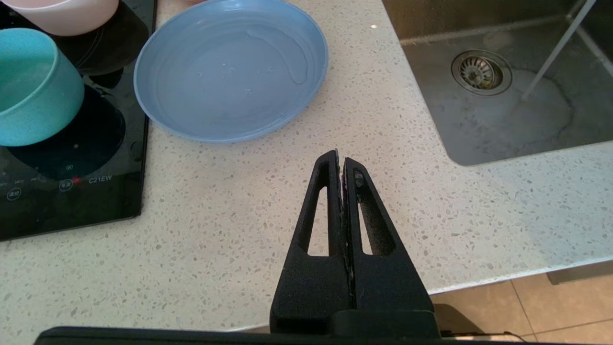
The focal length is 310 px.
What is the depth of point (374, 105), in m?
0.322
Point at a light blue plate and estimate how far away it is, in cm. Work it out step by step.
Position in the image: (232, 61)
Edge pixels: (135, 71), (325, 71)
Apparent size = 325 − 135 = 190 px
Physical size ≈ 20.1 cm
Depth = focal length × physical size / apparent size = 310 × 20.1 / 190 = 32.8 cm
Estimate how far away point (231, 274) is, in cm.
25.9
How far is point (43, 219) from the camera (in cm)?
28.2
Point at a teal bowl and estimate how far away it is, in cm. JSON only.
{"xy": [45, 90], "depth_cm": 28.4}
